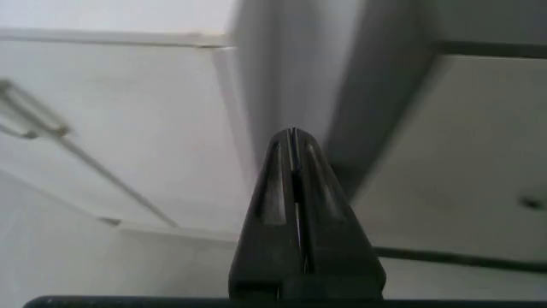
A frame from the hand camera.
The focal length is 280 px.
**Question:** Find the depth of the surface at column 54, row 226. No need to be exact.
**Answer:** 1.04 m

**Question:** How much further from the lens than the surface at column 486, row 218 is the surface at column 458, row 287? No need to be exact.
**Answer:** 0.39 m

**Question:** Could you estimate how far the surface at column 197, row 275 is from the camera? No need to be exact.
**Answer:** 0.94 m

**Question:** Distance, the surface at column 482, row 273 to the surface at column 178, row 257? No need to be exact.
**Answer:** 1.03 m

